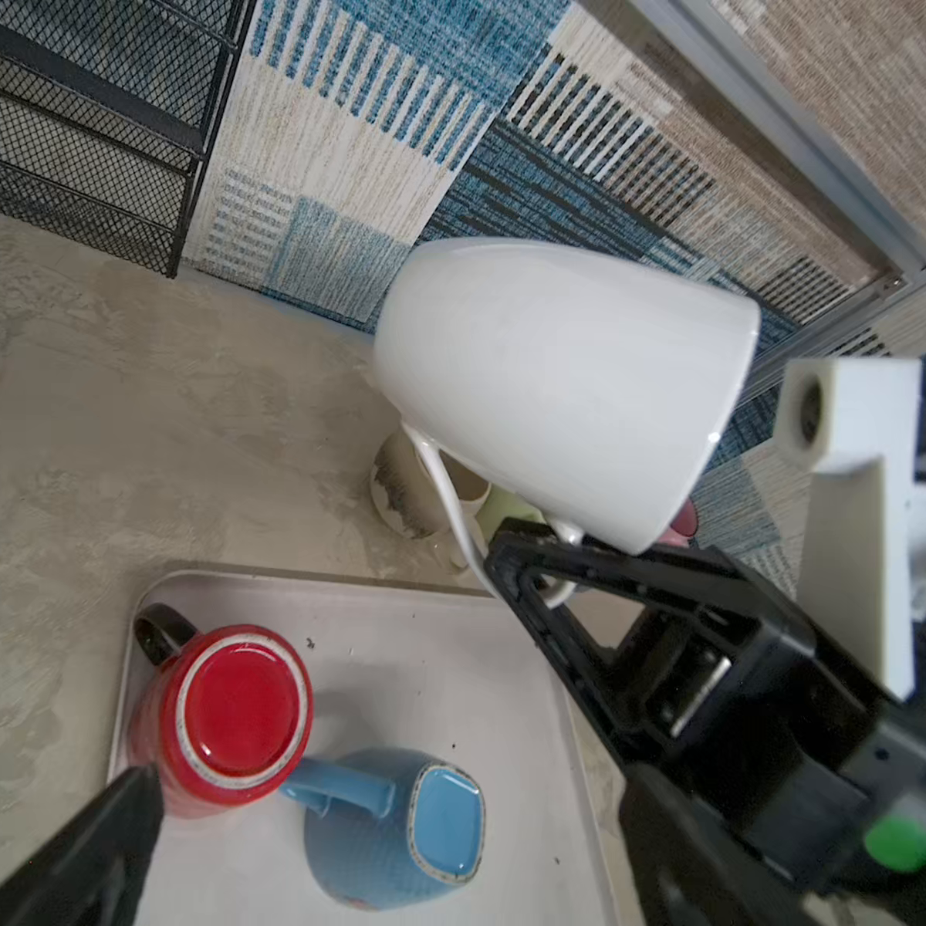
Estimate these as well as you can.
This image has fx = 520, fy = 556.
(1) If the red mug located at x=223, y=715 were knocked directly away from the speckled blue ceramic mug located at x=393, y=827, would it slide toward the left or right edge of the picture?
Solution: left
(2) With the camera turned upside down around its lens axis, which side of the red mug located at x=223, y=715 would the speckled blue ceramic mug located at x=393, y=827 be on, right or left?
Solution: left
